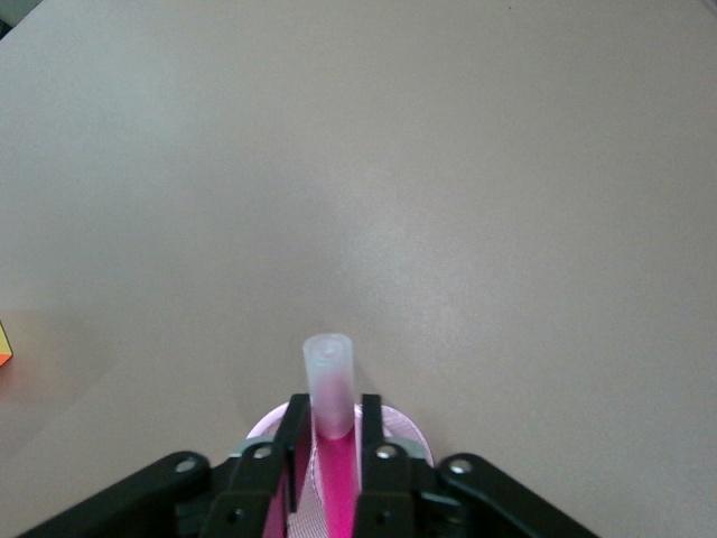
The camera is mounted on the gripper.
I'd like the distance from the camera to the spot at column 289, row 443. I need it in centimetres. 13 centimetres
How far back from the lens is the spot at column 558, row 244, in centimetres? 28 centimetres
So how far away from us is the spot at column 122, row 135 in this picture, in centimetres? 42 centimetres
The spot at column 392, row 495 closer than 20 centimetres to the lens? Yes
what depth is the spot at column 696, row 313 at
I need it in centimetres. 24 centimetres
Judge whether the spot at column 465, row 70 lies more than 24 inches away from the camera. No
